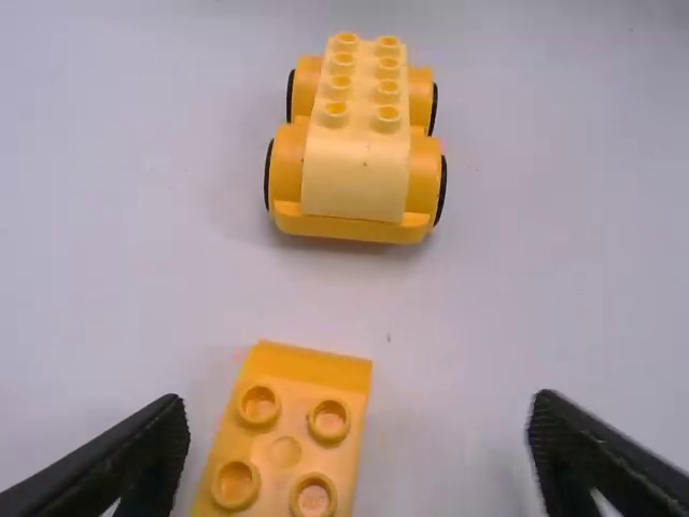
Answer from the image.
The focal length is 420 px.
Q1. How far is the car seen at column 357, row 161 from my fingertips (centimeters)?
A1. 7.2 centimeters

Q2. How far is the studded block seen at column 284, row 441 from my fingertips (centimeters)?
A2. 1.7 centimeters

